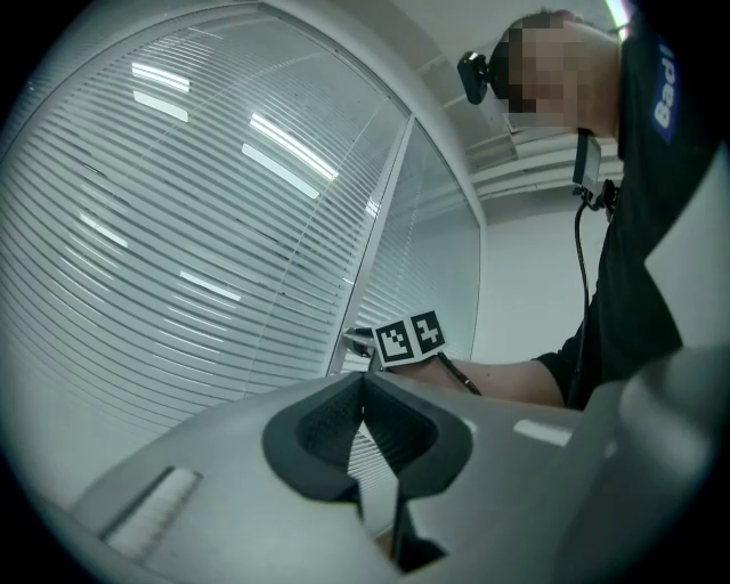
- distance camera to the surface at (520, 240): 102.6 cm.
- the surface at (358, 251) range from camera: 43.9 cm.
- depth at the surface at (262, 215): 29.7 cm.
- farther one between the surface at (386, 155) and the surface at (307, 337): The surface at (386, 155).
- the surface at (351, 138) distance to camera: 43.1 cm.
